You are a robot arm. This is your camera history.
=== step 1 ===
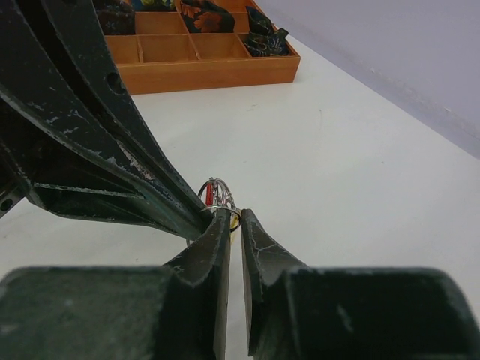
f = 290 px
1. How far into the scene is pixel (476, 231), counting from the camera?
0.367 m
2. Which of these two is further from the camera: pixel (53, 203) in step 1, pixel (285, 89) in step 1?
Pixel (285, 89) in step 1
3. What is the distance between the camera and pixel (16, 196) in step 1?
0.134 m
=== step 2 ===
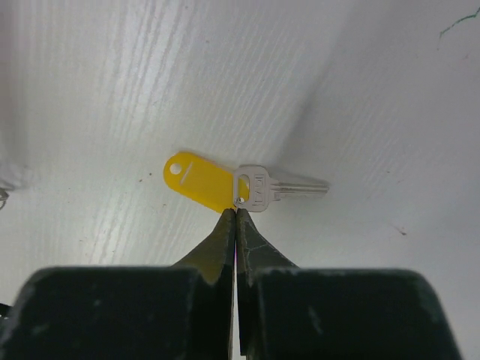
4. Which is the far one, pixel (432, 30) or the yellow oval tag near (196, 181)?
The yellow oval tag near (196, 181)
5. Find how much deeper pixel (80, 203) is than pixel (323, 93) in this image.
0.044 m
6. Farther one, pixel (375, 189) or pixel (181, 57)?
Pixel (375, 189)
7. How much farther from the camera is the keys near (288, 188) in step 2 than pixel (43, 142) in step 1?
0.045 m
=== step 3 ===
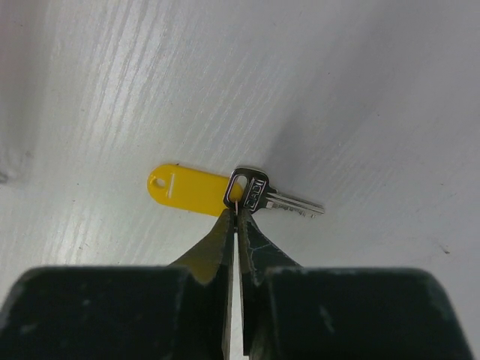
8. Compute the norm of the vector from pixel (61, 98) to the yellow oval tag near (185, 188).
0.070 m
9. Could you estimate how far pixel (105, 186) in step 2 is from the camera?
0.175 m
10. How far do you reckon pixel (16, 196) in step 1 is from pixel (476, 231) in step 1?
0.470 m
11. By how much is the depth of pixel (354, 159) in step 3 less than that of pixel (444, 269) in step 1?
0.183 m
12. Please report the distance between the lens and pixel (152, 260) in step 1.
0.286 m
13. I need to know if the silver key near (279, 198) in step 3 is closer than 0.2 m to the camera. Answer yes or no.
Yes
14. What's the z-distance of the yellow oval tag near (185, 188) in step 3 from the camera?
0.150 m
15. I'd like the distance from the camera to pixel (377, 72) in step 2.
0.132 m
